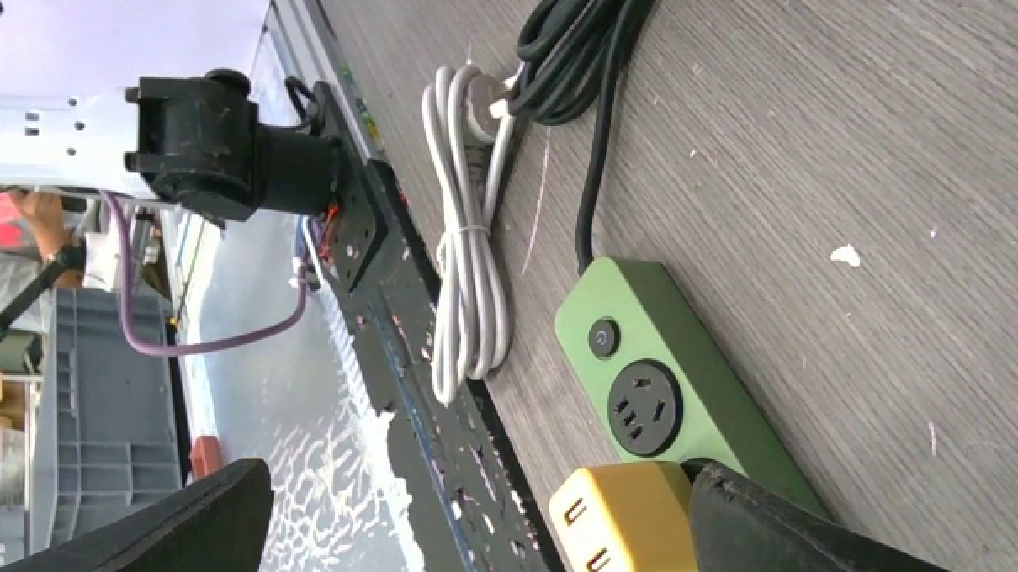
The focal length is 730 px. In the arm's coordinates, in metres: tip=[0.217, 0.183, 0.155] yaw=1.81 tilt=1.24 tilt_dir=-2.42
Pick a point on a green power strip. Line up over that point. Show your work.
Green power strip: at (678, 411)
Where the gripper would land: (845, 475)
Offset right in the image ≈ -0.045 m
Offset up in the image ≈ 0.023 m
Image right, in the arm's axes = (cos(yaw), sin(yaw)) = (cos(1.81), sin(1.81)) = (-0.237, 0.972)
Image up, in the arm's axes = (-sin(yaw), cos(yaw)) = (-0.972, -0.237)
Move = offset right × image right + offset up × image up = -0.045 × (-0.237, 0.972) + 0.023 × (-0.972, -0.237) = (-0.012, -0.049) m
Goal = tip + move = (0.217, 0.183) + (-0.012, -0.049) = (0.205, 0.134) m
Distance to move = √((-0.012)² + (-0.049)²) = 0.050 m
Lined up before the move (within 0.02 m)? 0.050 ≥ 0.02, so no
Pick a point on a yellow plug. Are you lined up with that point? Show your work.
Yellow plug: at (620, 503)
Where the gripper would land: (845, 475)
Offset right in the image ≈ -0.037 m
Offset up in the image ≈ -0.007 m
Image right, in the arm's axes = (cos(yaw), sin(yaw)) = (cos(1.81), sin(1.81)) = (-0.237, 0.972)
Image up, in the arm's axes = (-sin(yaw), cos(yaw)) = (-0.972, -0.237)
Move = offset right × image right + offset up × image up = -0.037 × (-0.237, 0.972) + (-0.007) × (-0.972, -0.237) = (0.016, -0.034) m
Goal = tip + move = (0.217, 0.183) + (0.016, -0.034) = (0.233, 0.149) m
Distance to move = √(0.016² + (-0.034)²) = 0.038 m
Lined up (within 0.02 m)? 0.038 ≥ 0.02, so no
